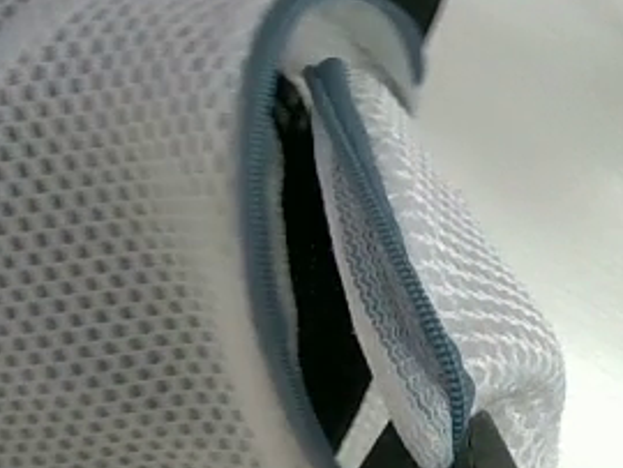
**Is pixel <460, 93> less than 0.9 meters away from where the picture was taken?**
Yes

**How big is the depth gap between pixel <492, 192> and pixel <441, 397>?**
0.264 meters

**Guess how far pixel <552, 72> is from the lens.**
0.412 meters

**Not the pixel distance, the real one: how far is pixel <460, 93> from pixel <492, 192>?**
0.043 meters

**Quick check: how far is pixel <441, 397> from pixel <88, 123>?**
0.072 meters

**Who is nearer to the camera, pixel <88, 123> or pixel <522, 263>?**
Pixel <88, 123>

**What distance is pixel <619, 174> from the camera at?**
0.429 meters

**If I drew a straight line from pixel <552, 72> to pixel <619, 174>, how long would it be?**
0.062 meters

